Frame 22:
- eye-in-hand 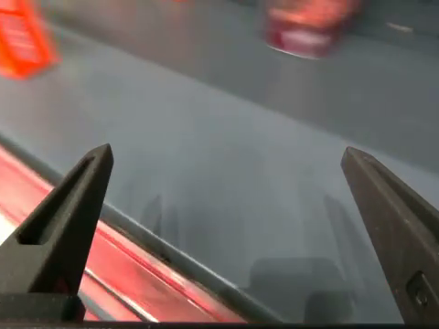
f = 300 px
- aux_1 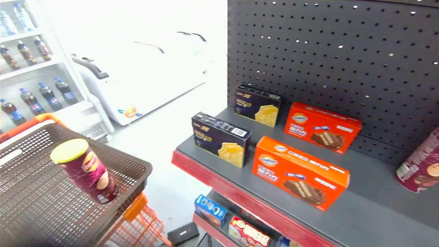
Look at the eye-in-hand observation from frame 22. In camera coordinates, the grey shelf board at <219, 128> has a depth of 19.3 centimetres.
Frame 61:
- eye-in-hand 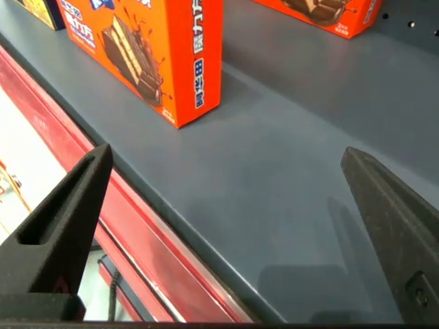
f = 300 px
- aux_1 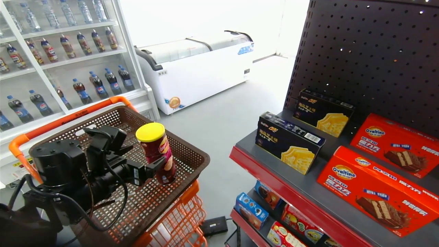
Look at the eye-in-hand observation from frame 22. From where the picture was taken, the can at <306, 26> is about 23.6 centimetres away.
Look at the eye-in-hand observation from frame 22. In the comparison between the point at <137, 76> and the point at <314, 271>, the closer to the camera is the point at <314, 271>.
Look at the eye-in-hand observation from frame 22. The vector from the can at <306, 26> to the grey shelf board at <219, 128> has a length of 11.7 centimetres.
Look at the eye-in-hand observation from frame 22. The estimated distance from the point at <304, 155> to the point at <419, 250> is 10.3 centimetres.
